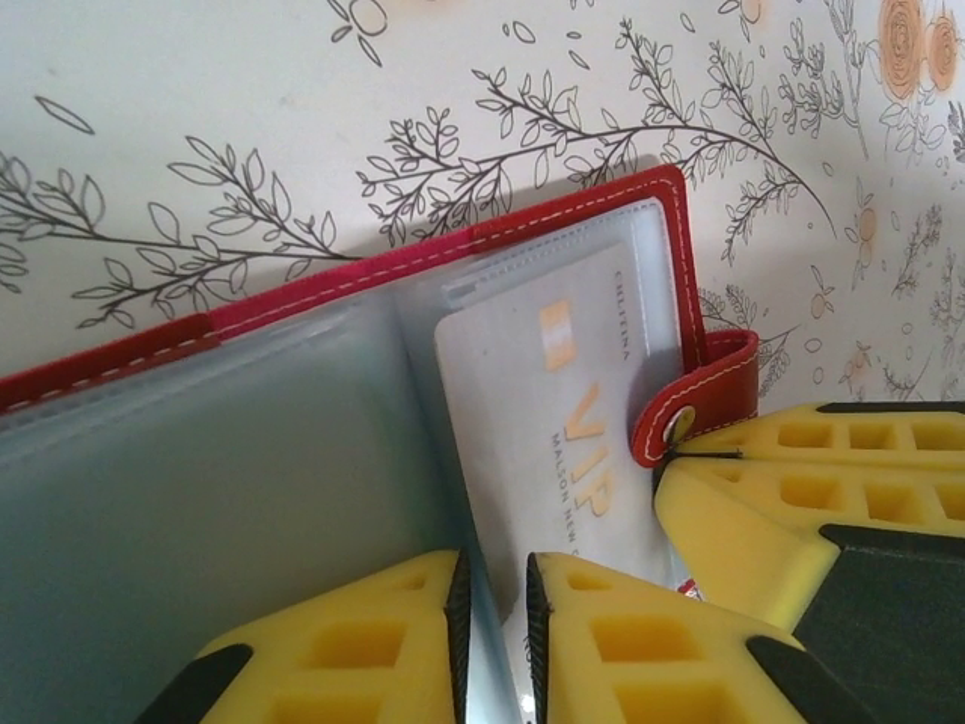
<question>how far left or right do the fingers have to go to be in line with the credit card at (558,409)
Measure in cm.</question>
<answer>About 1.1 cm right, I think.</answer>
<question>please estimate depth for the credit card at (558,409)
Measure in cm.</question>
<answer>Roughly 10.3 cm from the viewpoint.</answer>
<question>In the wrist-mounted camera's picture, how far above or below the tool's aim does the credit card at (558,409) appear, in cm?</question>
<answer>Nudge it 2.0 cm up.</answer>
